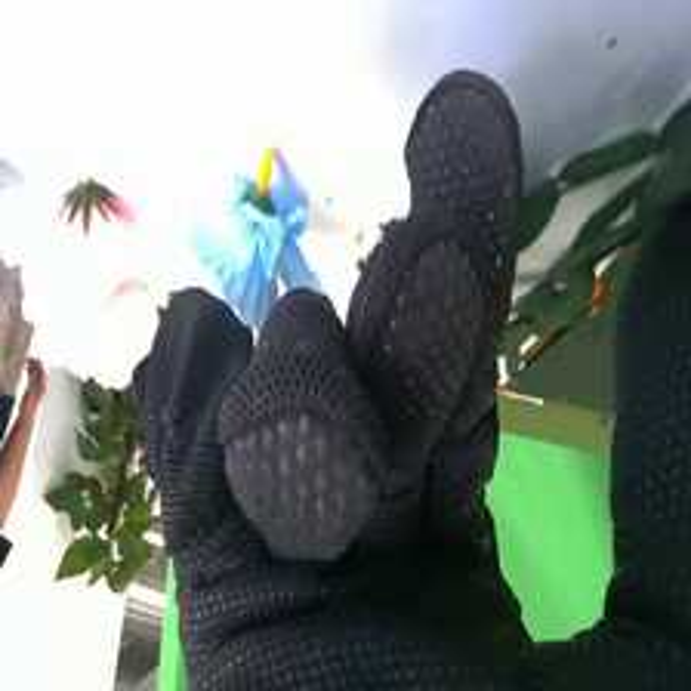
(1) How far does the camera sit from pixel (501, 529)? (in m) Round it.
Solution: approximately 1.13 metres
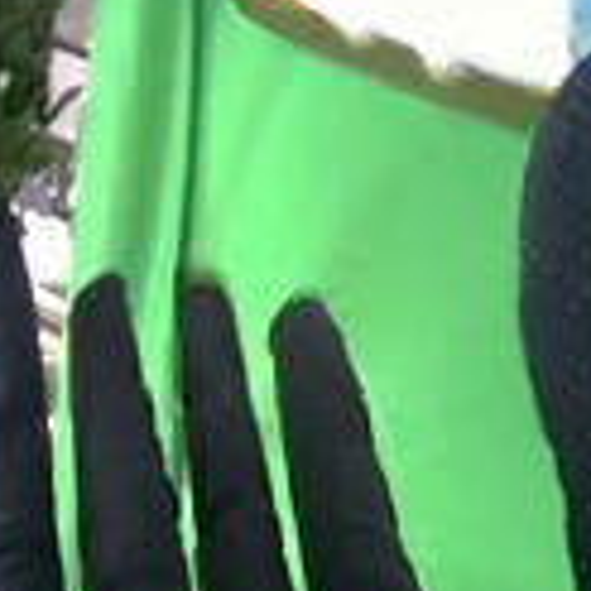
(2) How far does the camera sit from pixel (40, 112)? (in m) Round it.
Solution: approximately 2.59 metres
